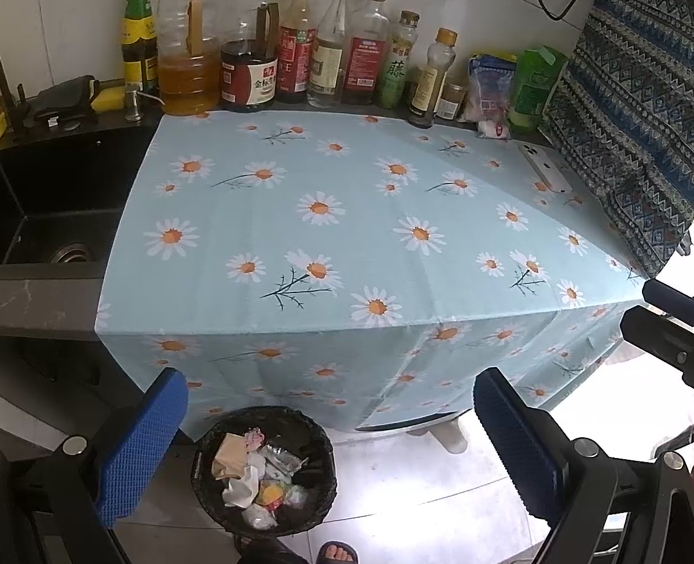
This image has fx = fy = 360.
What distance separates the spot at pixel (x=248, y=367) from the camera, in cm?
42cm
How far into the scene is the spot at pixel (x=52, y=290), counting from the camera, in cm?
30cm
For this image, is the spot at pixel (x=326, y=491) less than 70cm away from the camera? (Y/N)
Y
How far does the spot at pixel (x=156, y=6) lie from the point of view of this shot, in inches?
16in
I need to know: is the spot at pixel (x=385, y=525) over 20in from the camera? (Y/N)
Y
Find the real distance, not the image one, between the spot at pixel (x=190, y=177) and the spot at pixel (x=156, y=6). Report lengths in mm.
341mm
